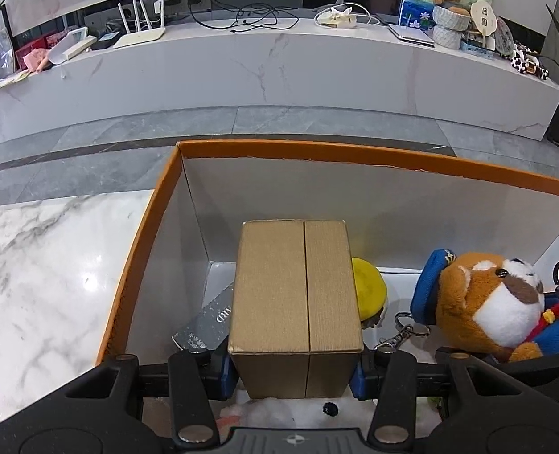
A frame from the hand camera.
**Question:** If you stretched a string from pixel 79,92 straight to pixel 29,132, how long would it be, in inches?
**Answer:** 15.8

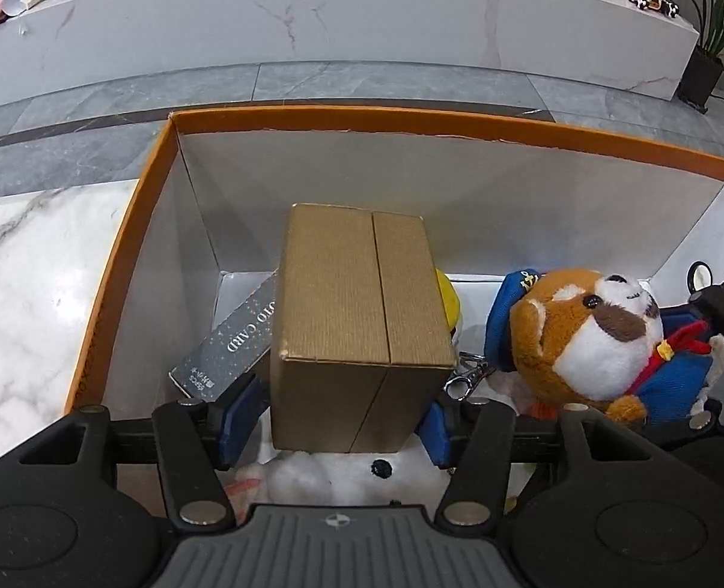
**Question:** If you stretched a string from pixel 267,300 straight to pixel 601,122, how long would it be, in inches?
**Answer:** 48.2

